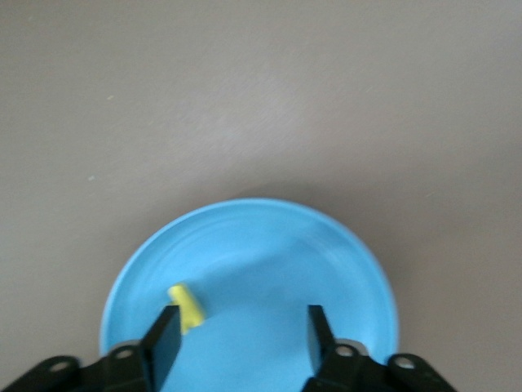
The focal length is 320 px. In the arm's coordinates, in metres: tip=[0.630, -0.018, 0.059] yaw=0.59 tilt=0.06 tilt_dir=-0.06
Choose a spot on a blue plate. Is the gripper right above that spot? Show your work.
Blue plate: pixel (256, 260)
Where the gripper would land: (245, 275)
Error right in the image ≈ 0.009 m
Error up in the image ≈ 0.011 m
Image right, in the arm's axes = (cos(yaw), sin(yaw)) = (cos(0.59), sin(0.59)) = (0.831, 0.556)
Image up, in the arm's axes = (-sin(yaw), cos(yaw)) = (-0.556, 0.831)
Move = error right × image right + error up × image up = 0.009 × (0.831, 0.556) + 0.011 × (-0.556, 0.831) = (0.001, 0.014) m
Target = tip + move = (0.630, -0.018) + (0.001, 0.014) = (0.631, -0.004) m
Length of the move = √(0.001² + 0.014²) = 0.014 m
Lined up (within 0.02 m)? 0.014 < 0.02, so yes
